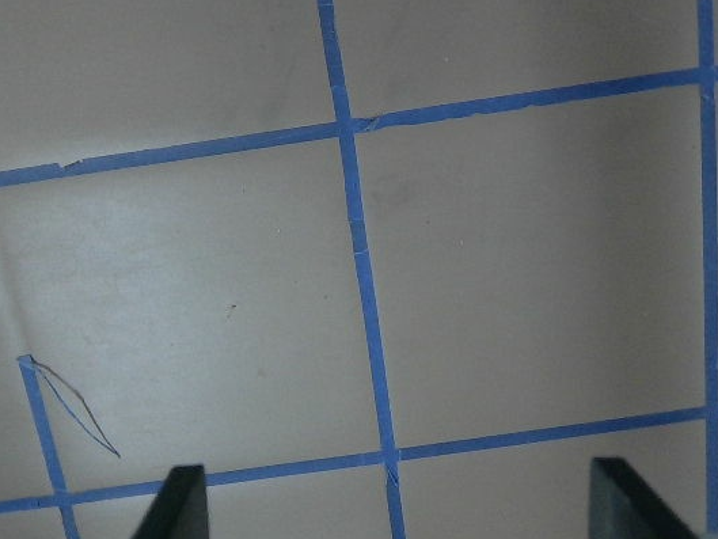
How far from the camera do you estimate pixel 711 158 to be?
0.424 meters

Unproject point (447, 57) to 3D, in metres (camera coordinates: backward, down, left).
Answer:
(-0.403, -0.136, -0.057)

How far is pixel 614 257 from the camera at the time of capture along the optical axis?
0.439 meters

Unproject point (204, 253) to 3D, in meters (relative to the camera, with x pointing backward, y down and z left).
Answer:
(-0.430, -0.011, 0.106)

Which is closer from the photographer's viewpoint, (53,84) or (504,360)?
(53,84)

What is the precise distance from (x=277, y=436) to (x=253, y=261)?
13.2cm

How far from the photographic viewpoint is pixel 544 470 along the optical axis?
1.564ft

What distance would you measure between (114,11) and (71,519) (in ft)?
1.204

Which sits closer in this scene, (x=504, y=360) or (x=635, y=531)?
(x=635, y=531)

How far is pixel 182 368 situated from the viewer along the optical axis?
450 millimetres

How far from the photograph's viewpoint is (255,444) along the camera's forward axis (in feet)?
1.530

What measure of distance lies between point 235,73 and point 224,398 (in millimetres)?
226

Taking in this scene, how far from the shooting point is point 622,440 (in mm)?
473

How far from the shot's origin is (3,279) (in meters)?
0.431

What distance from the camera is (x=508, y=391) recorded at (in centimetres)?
46.1

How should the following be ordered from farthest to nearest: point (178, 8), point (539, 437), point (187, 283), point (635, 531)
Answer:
point (539, 437) → point (187, 283) → point (178, 8) → point (635, 531)

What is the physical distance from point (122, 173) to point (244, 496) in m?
0.252

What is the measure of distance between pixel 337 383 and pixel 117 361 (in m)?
0.157

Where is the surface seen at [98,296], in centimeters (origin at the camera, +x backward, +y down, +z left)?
(-43.6, 1.9, 18.1)

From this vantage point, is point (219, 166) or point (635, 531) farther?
point (219, 166)

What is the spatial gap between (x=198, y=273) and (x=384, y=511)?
0.742ft

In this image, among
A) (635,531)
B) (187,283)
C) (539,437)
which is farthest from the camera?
(539,437)

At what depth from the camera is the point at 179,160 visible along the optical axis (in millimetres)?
415
